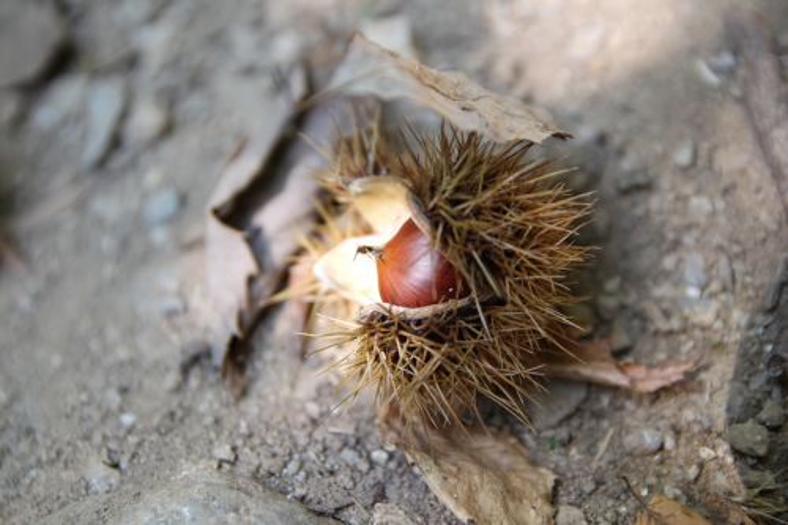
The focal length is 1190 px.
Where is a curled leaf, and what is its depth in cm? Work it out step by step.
Position in the image: (440, 93)
Endpoints: (342, 62), (563, 137)
Size in pixels = sqrt((563 - 342)^2 + (137 - 62)^2) = 233 px
Actual size: about 5.5 cm
Depth = focal length * actual size / size in pixels = 1190 * 5.5 / 233 = 28.1 cm
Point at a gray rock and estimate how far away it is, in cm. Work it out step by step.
Position in the image: (191, 505)
Endpoints: (43, 521), (333, 521)
Size in pixels = 333 - 43 = 290 px
Actual size: about 6.7 cm
Depth = focal length * actual size / size in pixels = 1190 * 6.7 / 290 = 27.5 cm
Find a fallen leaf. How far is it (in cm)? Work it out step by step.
Position in the image: (234, 237)
Endpoints: (215, 360), (297, 70)
Size in pixels = sqrt((297 - 215)^2 + (360 - 70)^2) = 301 px
Actual size: about 8.2 cm
Depth = focal length * actual size / size in pixels = 1190 * 8.2 / 301 = 32.4 cm
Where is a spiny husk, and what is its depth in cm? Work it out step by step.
Position in the image: (495, 265)
Endpoints: (454, 423), (486, 142)
Size in pixels = sqrt((486 - 454)^2 + (423 - 142)^2) = 283 px
Actual size: about 6.5 cm
Depth = focal length * actual size / size in pixels = 1190 * 6.5 / 283 = 27.3 cm
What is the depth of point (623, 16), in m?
0.33
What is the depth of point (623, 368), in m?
0.29
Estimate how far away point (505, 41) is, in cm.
34.6
